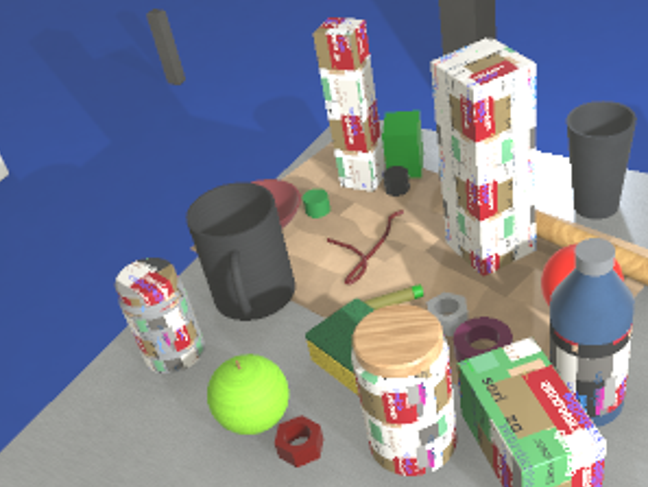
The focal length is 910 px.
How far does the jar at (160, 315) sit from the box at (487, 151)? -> about 34.4 cm
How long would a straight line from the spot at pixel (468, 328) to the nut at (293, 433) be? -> about 19.7 cm
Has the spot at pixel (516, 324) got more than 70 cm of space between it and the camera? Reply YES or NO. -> YES
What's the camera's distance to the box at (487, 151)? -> about 86.0 cm
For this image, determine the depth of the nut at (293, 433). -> about 81.4 cm
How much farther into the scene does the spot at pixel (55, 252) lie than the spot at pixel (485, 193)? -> about 129.6 cm
